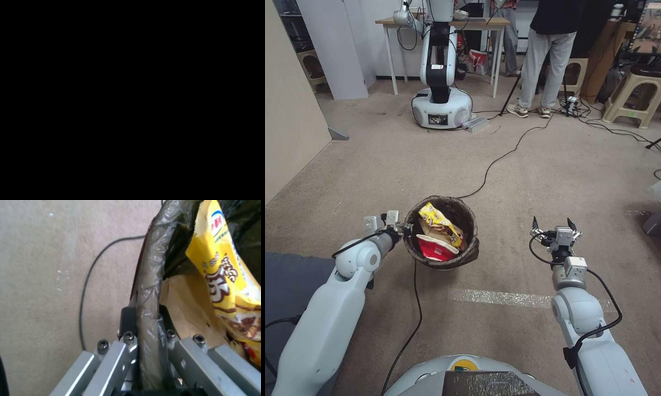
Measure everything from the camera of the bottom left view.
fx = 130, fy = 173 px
Prompt: What's the distance from my viewpoint to pixel <111, 282>? Report lengths in cm. Tell me briefly.
Response: That's 47.5 cm.

Prompt: distance camera the yellow snack wrapper at pixel <225, 277>
Report lengths in cm. Tell me briefly.
Response: It's about 11.2 cm away.

Prompt: Is pixel <58, 284> further away from the camera than pixel <12, 359>?
Response: Yes

Prompt: By what amount is pixel <112, 247> deeper than pixel <47, 330>? Report lengths in cm. Tell me briefly.
Response: Estimated 16.3 cm.

